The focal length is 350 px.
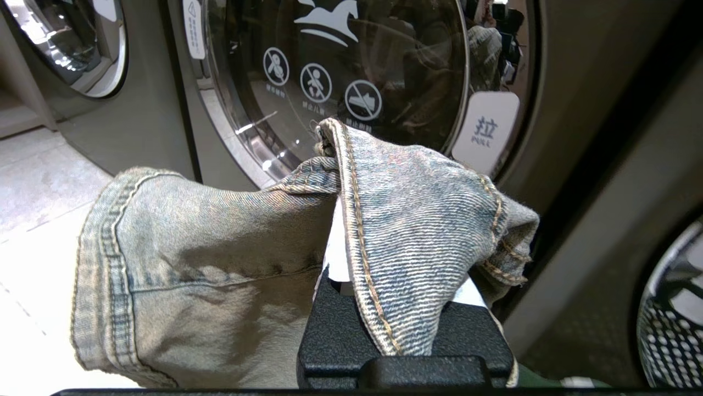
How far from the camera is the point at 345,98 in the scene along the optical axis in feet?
1.601

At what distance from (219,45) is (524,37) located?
17.27 inches

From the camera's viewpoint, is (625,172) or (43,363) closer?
(625,172)

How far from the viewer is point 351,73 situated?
1.524ft

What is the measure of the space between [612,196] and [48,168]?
4.748ft

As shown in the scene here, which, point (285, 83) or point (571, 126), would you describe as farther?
point (285, 83)

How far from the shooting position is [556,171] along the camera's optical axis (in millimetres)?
413

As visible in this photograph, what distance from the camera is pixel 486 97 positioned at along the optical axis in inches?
15.19

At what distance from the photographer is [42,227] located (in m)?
0.942

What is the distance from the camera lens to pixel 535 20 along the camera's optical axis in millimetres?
327

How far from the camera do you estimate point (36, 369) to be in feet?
2.271

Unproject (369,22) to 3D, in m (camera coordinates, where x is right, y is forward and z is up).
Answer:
(0.020, 0.420, 0.213)

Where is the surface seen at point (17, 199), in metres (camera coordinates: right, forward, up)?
(-0.957, 1.005, 0.006)

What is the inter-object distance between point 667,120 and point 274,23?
460mm

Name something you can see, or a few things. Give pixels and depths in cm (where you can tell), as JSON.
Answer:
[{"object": "washed denim garment", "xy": [220, 258]}, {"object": "laundry basket", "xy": [668, 341], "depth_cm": 38.5}]

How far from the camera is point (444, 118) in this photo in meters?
0.431

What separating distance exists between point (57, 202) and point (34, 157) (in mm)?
278

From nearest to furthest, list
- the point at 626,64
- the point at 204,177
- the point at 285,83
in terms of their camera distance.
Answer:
the point at 626,64 → the point at 285,83 → the point at 204,177
